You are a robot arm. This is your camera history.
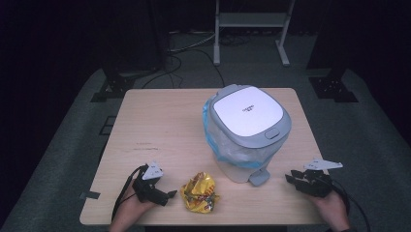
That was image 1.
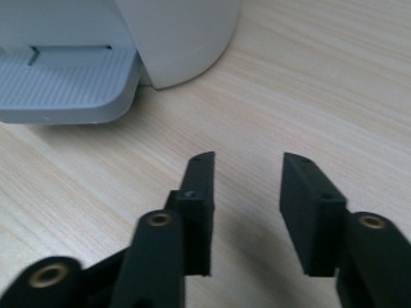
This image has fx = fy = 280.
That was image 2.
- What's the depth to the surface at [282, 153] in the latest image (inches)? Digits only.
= 5.4
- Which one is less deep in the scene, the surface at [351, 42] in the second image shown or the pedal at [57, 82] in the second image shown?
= pedal at [57, 82] in the second image shown
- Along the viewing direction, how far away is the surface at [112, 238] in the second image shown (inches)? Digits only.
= 4.9
